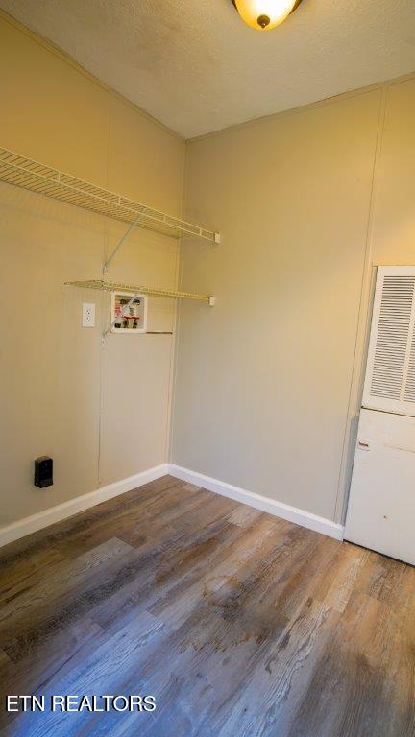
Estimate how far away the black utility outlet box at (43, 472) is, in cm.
201.4
